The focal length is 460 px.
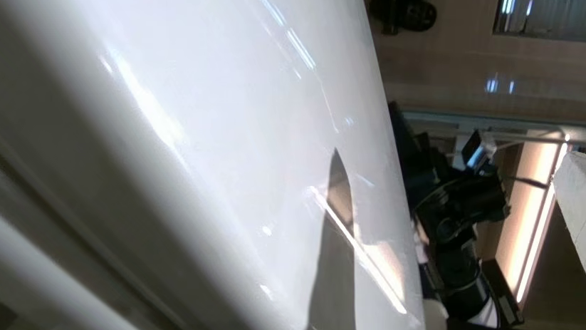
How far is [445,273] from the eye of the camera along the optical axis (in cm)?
65.3

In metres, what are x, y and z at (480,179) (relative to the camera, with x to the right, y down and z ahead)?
(0.252, 0.019, 0.605)

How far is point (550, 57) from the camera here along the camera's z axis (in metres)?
1.622

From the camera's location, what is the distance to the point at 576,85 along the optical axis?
1615 millimetres

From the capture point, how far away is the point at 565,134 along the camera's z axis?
3.586 feet

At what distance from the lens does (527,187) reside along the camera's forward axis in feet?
5.642

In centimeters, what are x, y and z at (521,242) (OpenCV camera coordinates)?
(93.7, 31.6, 180.7)

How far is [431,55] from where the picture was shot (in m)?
1.719

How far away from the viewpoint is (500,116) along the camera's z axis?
1.200 metres

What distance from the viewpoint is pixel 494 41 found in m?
1.661

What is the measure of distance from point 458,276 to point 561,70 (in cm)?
131.6
